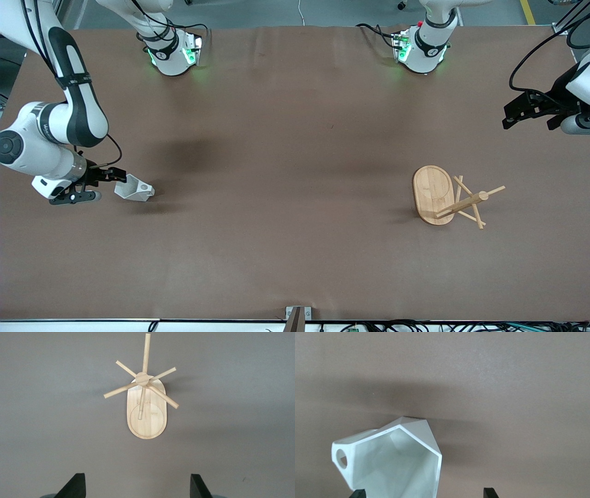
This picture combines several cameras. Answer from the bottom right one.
Question: Please estimate the fingertips' distance from the cup seen at (396, 465).
Answer: 3.5 inches

